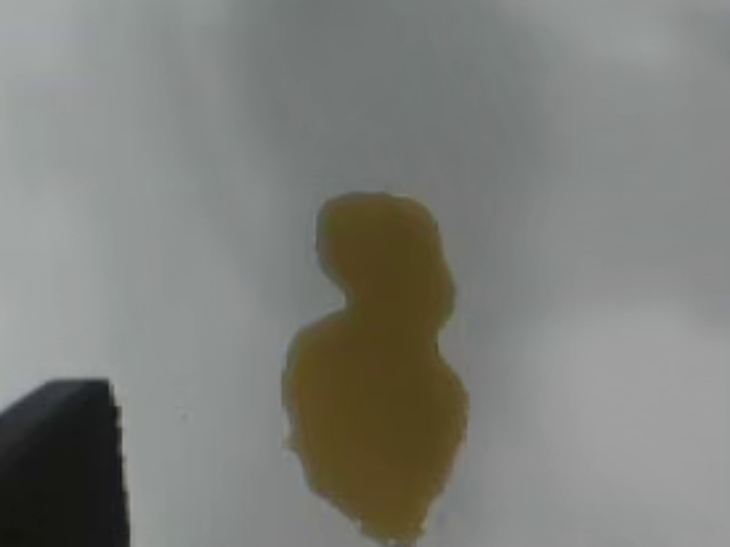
Operator: How far is the stain from me, looking through this camera in cm?
Robot: 28.8
Operator: How much does the stain measure along its longest side in cm?
Robot: 7.2
